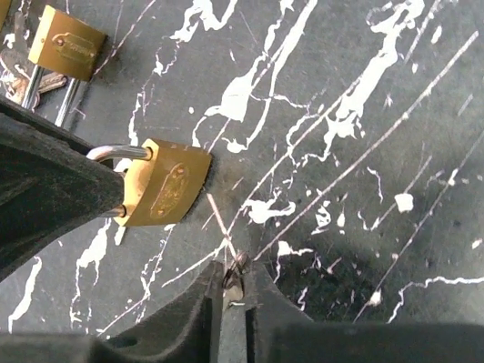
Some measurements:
**Question:** how far left or right do the fingers have to go to be in line with the brass padlock near [66, 45]
Report lengths in cm. Roughly is fine.
**Answer:** With respect to the gripper tips, the lateral displacement of the brass padlock near [66, 45] is 8 cm to the left.

